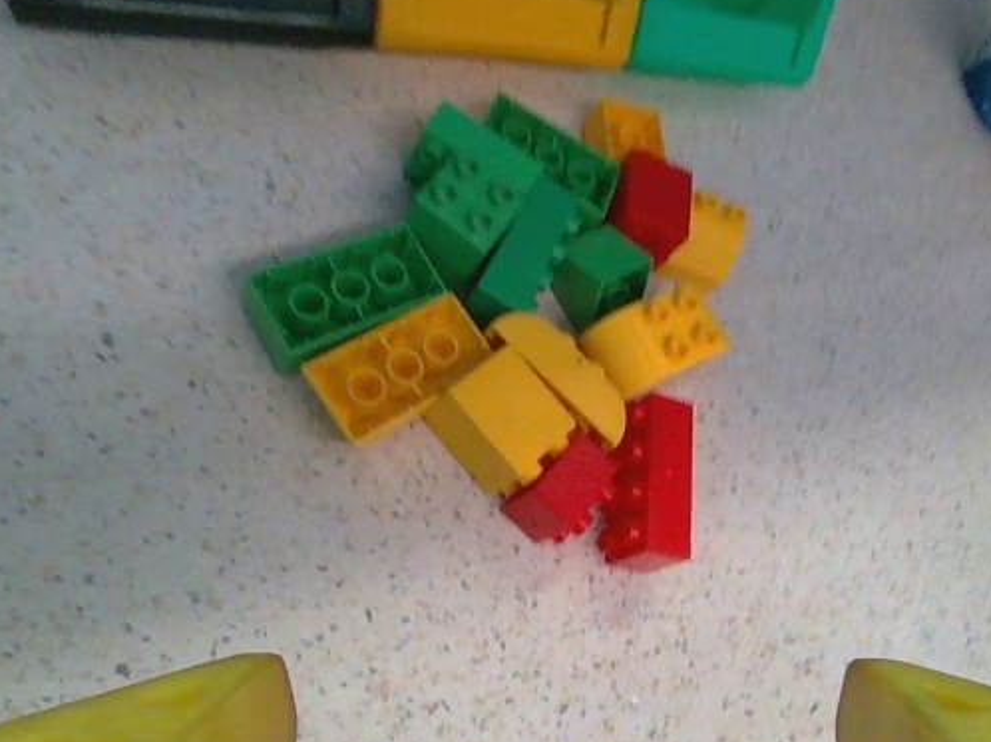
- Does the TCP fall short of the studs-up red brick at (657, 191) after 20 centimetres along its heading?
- yes
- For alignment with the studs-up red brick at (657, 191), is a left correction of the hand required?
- no
